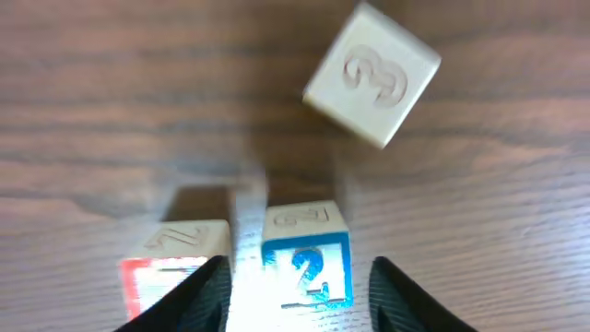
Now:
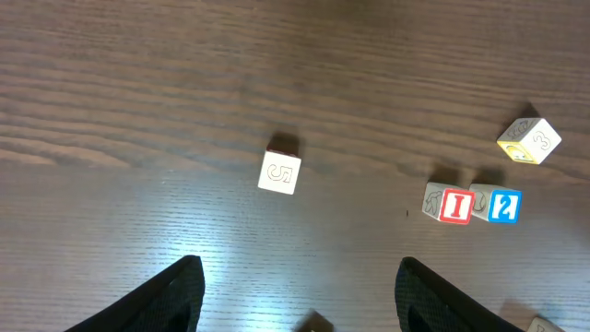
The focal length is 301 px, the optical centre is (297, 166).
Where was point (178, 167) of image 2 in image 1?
out of view
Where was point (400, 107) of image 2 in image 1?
[26, 63]
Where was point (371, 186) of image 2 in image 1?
[36, 253]
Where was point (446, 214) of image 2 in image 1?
hidden
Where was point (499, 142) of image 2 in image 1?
[305, 99]
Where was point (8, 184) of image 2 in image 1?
out of view
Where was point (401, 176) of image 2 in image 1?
[94, 221]
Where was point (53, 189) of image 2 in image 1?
out of view
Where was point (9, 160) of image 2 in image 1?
out of view
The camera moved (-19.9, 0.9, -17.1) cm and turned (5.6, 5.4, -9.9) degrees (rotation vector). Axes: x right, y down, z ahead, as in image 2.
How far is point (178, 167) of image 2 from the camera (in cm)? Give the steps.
Match in image 1: out of view, so can't triangulate
Depth: about 26.2 cm
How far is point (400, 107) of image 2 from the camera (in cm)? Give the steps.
Match in image 1: (26, 63)
Lens distortion: small
Without the rotation = (26, 63) rotated by (-5.6, -5.4, 9.9) degrees = (3, 38)
Disparity in x = 3 - 400 = -397 px
Pixels from centre = 3 - 297 = -294 px
Depth = (focal length * move right - pixels from centre * move ahead) / disparity = (301 * (-19.9) - (-294) * (-17.1)) / (-397) = (-5989.9 - 5027.4) / (-397) = -11017.3 / (-397) = 27.8 cm
